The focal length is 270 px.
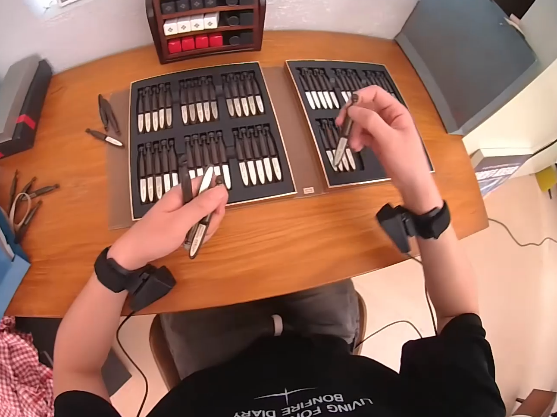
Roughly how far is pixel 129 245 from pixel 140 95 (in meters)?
0.265

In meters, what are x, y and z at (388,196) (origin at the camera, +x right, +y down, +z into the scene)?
(0.182, -0.019, 0.412)

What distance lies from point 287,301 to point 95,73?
1.979 feet

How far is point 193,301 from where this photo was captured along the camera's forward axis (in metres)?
0.314

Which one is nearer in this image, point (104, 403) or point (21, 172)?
point (104, 403)

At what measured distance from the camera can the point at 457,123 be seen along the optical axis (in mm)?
466

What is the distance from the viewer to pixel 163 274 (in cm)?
27.5

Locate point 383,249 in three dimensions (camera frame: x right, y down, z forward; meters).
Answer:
(0.165, 0.063, 0.387)

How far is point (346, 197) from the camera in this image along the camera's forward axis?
1.272 feet

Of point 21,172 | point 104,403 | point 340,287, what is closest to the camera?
point 104,403

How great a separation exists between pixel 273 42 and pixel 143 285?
0.498 m

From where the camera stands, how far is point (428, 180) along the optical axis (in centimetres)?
26.6

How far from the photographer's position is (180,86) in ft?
1.232

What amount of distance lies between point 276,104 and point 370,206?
0.713 ft

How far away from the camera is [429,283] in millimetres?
330

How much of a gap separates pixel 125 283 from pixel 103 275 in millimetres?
28

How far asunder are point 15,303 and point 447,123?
0.909 meters

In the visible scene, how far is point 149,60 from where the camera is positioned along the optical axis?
0.407 m

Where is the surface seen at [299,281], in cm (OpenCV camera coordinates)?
(2.9, 9.7, 34.5)

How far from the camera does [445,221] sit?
0.903 ft

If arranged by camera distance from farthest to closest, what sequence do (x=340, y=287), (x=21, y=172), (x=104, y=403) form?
(x=340, y=287) → (x=21, y=172) → (x=104, y=403)
